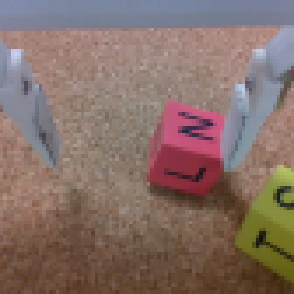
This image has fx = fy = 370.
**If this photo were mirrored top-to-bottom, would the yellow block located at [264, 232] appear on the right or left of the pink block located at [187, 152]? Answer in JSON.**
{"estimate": "right"}

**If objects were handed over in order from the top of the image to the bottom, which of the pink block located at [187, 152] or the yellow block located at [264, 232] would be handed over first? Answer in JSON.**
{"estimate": "the pink block"}

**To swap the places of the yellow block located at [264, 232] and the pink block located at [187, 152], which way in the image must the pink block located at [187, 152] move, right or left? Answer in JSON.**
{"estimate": "right"}

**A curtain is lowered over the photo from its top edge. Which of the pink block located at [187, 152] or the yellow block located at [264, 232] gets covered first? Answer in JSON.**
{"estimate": "the pink block"}

